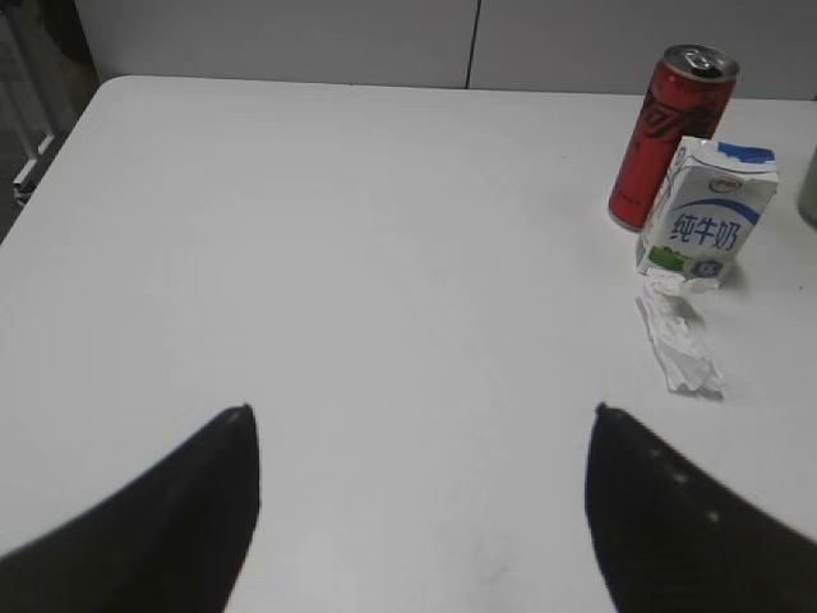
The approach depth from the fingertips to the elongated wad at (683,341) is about 30 centimetres.
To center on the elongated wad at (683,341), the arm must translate right.
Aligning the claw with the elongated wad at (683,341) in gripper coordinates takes 19 centimetres right and 12 centimetres down.
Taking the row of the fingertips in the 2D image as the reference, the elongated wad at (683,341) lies above it.
